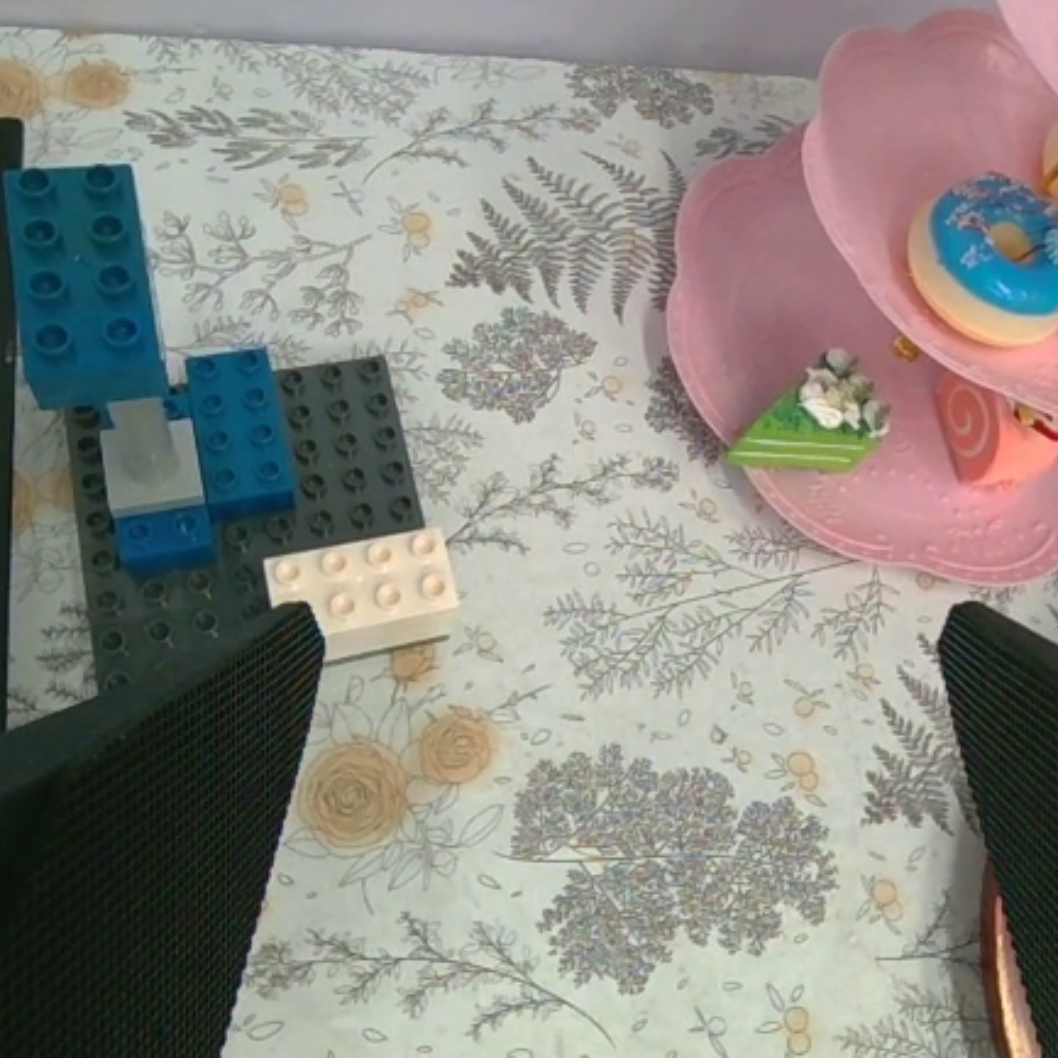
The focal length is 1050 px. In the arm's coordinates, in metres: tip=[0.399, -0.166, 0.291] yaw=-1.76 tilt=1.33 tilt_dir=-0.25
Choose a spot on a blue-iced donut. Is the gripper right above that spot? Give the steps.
Blue-iced donut: pixel (993, 294)
Going straight down, the gripper lands at: (458, 848)
Gap right in the picture ≈ 0.167 m
Gap up in the picture ≈ 0.184 m
Picture right, in the arm's axes = (cos(yaw), sin(yaw)) = (cos(-1.76), sin(-1.76)) = (-0.188, -0.982)
Picture up, in the arm's axes = (-sin(yaw), cos(yaw)) = (0.982, -0.188)
Move = gap right * picture right + gap up * picture up = 0.167 * (-0.188, -0.982) + 0.184 * (0.982, -0.188) = (0.149, -0.199) m
New position = tip + move = (0.399, -0.166) + (0.149, -0.199) = (0.548, -0.365) m
Distance to move = sqrt(0.149^2 + (-0.199)^2) = 0.249 m
Lined up (within 0.02 m)? 0.249 >= 0.02, so no
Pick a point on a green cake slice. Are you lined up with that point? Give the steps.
Green cake slice: pixel (822, 428)
Going straight down, the gripper lands at: (458, 848)
Gap right in the picture ≈ 0.138 m
Gap up in the picture ≈ 0.173 m
Picture right, in the arm's axes = (cos(yaw), sin(yaw)) = (cos(-1.76), sin(-1.76)) = (-0.188, -0.982)
Picture up, in the arm's axes = (-sin(yaw), cos(yaw)) = (0.982, -0.188)
Move = gap right * picture right + gap up * picture up = 0.138 * (-0.188, -0.982) + 0.173 * (0.982, -0.188) = (0.144, -0.168) m
New position = tip + move = (0.399, -0.166) + (0.144, -0.168) = (0.543, -0.334) m
Distance to move = sqrt(0.144^2 + (-0.168)^2) = 0.221 m
Lined up (within 0.02 m)? 0.221 >= 0.02, so no
